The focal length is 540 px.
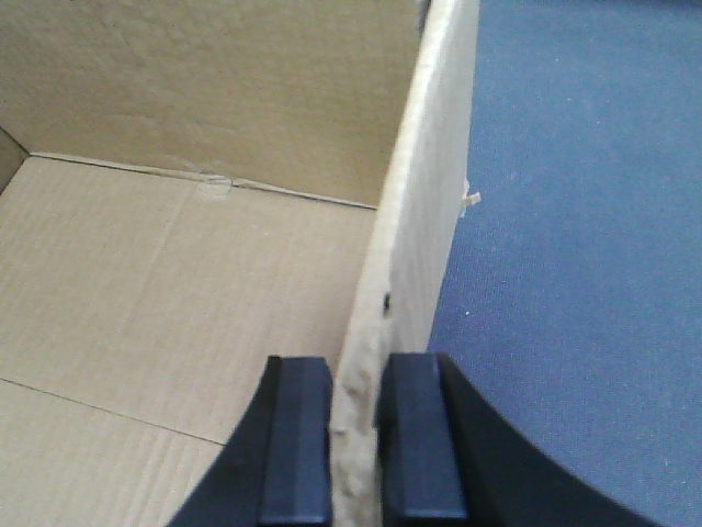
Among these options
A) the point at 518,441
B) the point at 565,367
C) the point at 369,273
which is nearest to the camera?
the point at 518,441

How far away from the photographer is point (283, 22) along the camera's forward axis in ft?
0.76

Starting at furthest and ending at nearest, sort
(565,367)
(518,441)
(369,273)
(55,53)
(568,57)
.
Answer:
(568,57) → (565,367) → (55,53) → (369,273) → (518,441)

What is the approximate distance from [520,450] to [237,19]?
0.22 meters

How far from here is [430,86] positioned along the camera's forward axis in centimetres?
12.2

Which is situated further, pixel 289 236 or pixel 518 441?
pixel 289 236

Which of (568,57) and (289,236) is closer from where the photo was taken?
(289,236)

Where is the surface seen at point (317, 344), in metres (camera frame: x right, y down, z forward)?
(-0.018, 0.055, 0.305)

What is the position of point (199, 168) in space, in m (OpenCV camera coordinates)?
(-0.099, -0.050, 0.355)

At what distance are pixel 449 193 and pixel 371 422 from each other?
164 mm

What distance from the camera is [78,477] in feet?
0.92

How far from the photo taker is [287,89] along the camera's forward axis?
269 millimetres

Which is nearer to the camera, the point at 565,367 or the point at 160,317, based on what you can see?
the point at 160,317

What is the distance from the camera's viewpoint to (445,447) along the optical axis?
8.3 centimetres

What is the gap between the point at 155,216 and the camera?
0.35m

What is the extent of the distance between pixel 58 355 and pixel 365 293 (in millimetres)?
279

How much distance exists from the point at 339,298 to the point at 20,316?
0.19m

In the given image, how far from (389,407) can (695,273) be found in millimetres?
476

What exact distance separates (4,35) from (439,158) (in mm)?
254

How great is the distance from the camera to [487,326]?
0.45m

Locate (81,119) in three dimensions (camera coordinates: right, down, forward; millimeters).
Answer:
(-166, -78, 338)

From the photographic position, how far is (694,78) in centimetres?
60.3

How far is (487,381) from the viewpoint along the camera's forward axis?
43.0cm
